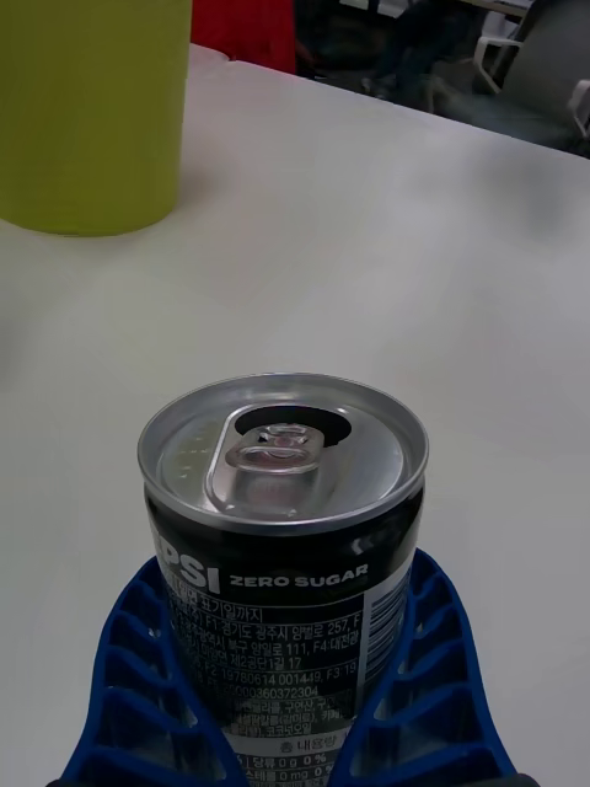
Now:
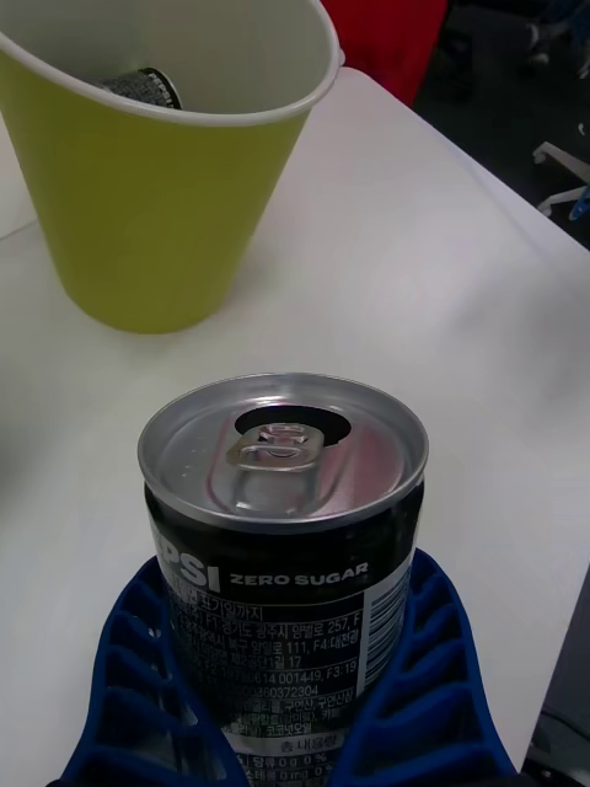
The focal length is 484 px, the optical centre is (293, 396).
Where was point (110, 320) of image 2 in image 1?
[57, 219]
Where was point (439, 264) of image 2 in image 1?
[375, 155]
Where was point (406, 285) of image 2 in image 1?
[352, 171]
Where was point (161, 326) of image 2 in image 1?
[116, 215]
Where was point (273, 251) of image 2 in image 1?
[211, 165]
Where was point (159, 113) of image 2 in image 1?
out of view
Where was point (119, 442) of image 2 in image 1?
[100, 316]
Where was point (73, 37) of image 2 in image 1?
out of view
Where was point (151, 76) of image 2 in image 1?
out of view
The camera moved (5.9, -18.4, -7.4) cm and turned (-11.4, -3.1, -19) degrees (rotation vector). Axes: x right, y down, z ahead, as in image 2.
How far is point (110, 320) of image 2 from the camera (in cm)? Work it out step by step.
Match in image 1: (57, 219)
Lens distortion: small
Without the rotation = (57, 219) rotated by (11.4, 3.1, 19) degrees = (156, 34)
Parallax in y = 34 - 320 = -286 px
Pixels from centre = 34 - 396 = -362 px
Depth = (focal length · move down - pixels from centre · move ahead) / parallax = (484 · (-18.4) - (-362) · (-7.4)) / (-286) = (-8905.6 - 2678.8) / (-286) = -11584.4 / (-286) = 40.5 cm
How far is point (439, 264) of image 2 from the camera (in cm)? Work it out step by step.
Match in image 1: (375, 155)
Lens distortion: small
Without the rotation = (375, 155) rotated by (11.4, 3.1, 19) degrees = (516, 69)
Parallax in y = 69 - 264 = -195 px
Pixels from centre = 69 - 396 = -327 px
Depth = (focal length · move down - pixels from centre · move ahead) / parallax = (484 · (-18.4) - (-327) · (-7.4)) / (-195) = (-8905.6 - 2419.8) / (-195) = -11325.4 / (-195) = 58.1 cm
